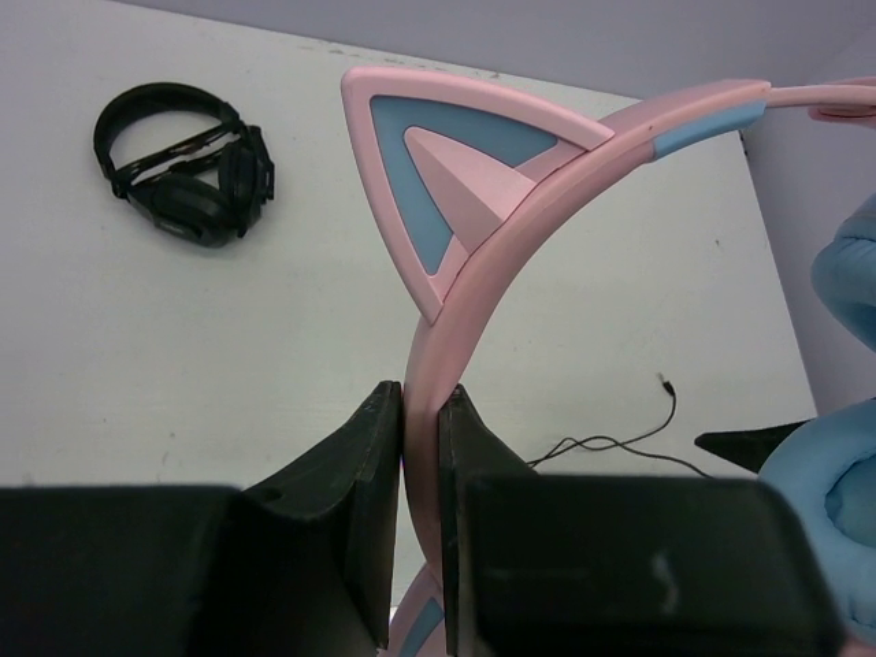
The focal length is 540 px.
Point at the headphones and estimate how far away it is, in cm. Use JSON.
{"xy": [184, 205], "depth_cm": 52.0}
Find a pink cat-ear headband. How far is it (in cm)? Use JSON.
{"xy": [475, 167], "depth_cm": 10.3}
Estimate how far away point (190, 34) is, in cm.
65.6
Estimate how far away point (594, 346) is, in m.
0.681
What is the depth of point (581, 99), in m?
0.821
